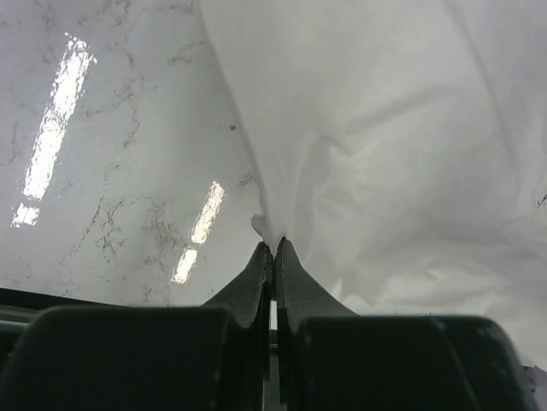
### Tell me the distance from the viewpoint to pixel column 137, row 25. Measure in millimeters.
Roughly 228 mm.

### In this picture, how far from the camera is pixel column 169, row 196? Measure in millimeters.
Roughly 278 mm.

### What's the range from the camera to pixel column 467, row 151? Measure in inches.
Roughly 15.1 in.

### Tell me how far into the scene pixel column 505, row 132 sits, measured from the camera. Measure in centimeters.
Roughly 39.6 cm.

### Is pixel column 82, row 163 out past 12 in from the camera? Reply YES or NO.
NO.

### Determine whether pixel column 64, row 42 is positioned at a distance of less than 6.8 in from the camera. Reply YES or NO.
NO.

